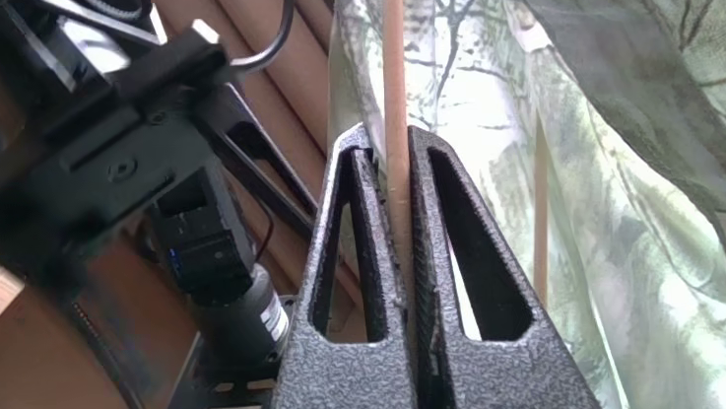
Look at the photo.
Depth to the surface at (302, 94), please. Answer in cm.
About 119.6 cm.

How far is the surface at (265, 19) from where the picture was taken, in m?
About 1.141 m.

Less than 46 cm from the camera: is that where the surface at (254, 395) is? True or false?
False.

